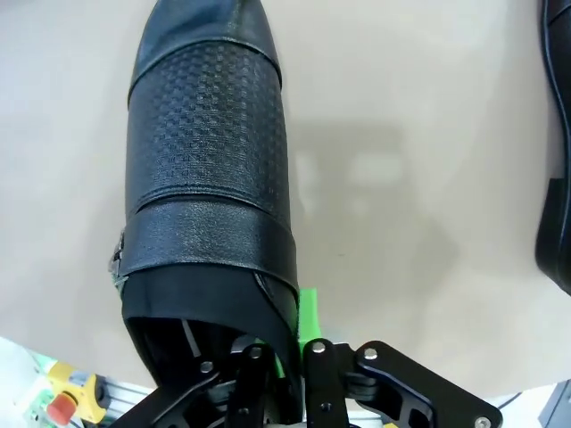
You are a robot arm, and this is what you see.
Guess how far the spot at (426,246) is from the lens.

The camera is separated from the spot at (426,246) by 19.4 centimetres.

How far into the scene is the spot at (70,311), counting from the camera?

The spot at (70,311) lies at roughly 20.9 centimetres from the camera.

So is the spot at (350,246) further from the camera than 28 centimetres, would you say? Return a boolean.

False

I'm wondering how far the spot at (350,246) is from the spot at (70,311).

The distance of the spot at (70,311) from the spot at (350,246) is about 21.8 centimetres.

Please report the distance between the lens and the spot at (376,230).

Seen from the camera, the spot at (376,230) lies at a depth of 19.2 centimetres.

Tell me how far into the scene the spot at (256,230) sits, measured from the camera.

From where the picture was taken, the spot at (256,230) is about 10.9 centimetres away.

